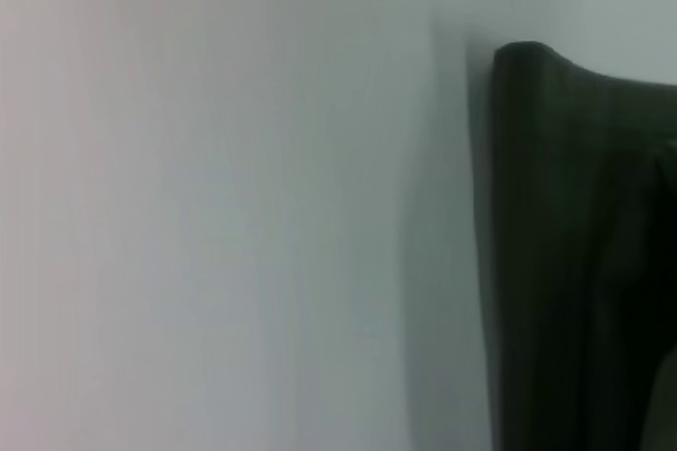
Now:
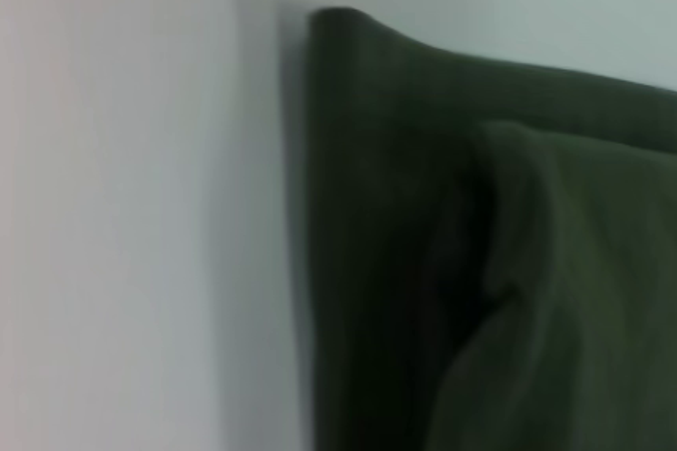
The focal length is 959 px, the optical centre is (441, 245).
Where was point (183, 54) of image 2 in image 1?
[393, 86]
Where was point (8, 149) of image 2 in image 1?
[261, 173]
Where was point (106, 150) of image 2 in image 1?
[335, 173]
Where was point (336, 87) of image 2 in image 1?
[519, 112]
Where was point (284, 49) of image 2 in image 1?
[473, 79]
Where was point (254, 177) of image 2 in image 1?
[451, 195]
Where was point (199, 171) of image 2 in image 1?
[407, 190]
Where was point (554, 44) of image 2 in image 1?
out of view
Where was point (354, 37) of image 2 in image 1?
[534, 65]
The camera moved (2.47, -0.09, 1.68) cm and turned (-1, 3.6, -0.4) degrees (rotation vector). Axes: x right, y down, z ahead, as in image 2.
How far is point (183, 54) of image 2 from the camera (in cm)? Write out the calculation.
Match in image 1: (393, 86)
Lens distortion: small
Corrected for the turn = (393, 86) rotated by (1, -3.6, 0.4) degrees = (333, 67)
Disparity in x = 333 - 183 = 150 px
Pixels from centre = 333 - 441 = -108 px
Depth = (focal length × move right - pixels from centre × move ahead) / disparity = (959 × 2.47 - (-108) × 1.68) / 150 = (2368.73 - (-181.44)) / 150 = 2550.17 / 150 = 17.0 cm
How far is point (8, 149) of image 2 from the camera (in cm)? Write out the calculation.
Match in image 1: (261, 173)
Lens distortion: small
Corrected for the turn = (261, 173) rotated by (1, -3.6, 0.4) degrees = (198, 154)
Disparity in x = 198 - 8 = 190 px
Pixels from centre = 198 - 441 = -243 px
Depth = (focal length × move right - pixels from centre × move ahead) / disparity = (959 × 2.47 - (-243) × 1.68) / 190 = (2368.73 - (-408.24)) / 190 = 2776.97 / 190 = 14.6 cm
